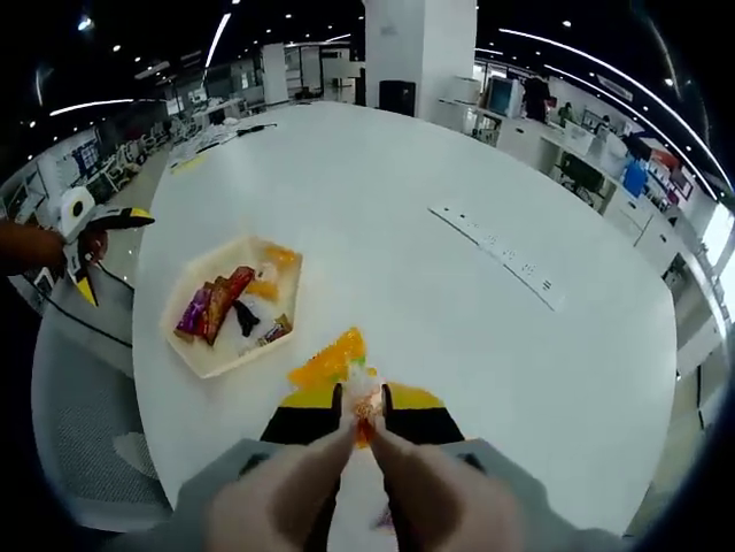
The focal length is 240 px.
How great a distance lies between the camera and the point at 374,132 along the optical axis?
2.567 feet

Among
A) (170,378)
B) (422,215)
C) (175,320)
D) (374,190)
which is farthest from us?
(374,190)

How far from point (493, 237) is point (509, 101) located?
2.014 meters

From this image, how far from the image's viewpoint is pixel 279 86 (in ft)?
14.434

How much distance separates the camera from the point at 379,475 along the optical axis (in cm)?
16.9

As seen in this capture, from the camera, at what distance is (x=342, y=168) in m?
0.555

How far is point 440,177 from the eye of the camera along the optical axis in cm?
53.2

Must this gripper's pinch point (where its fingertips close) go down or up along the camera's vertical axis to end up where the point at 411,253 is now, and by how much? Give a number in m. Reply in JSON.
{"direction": "up", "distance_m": 0.091}

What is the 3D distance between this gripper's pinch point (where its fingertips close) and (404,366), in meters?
0.127

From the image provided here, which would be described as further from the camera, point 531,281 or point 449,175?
point 449,175

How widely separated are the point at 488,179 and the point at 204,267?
26.18 inches

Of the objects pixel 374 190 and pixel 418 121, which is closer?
pixel 374 190

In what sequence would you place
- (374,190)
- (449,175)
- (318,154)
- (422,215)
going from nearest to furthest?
(422,215), (374,190), (449,175), (318,154)

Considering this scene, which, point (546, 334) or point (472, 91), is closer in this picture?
point (546, 334)

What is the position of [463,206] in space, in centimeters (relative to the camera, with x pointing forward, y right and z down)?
(44.6, 19.9, -14.4)

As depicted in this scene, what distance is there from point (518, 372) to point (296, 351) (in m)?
0.261

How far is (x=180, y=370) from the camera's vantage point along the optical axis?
0.736 feet

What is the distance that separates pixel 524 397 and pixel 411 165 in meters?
0.570

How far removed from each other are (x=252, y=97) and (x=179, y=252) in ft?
20.529

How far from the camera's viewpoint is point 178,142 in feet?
12.175

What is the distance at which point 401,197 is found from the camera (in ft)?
1.512

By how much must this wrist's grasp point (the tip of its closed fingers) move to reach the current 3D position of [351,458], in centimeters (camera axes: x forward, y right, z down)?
(5.3, -2.3, 11.3)

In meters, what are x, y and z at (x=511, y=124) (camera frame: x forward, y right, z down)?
(1.505, 1.279, -1.332)

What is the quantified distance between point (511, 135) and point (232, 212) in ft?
7.290

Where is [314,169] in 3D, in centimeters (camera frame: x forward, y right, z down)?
(55.4, -12.7, -27.1)

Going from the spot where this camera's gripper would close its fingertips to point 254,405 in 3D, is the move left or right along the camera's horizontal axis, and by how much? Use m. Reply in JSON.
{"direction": "left", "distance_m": 0.128}

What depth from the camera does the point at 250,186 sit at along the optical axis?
51.2 centimetres
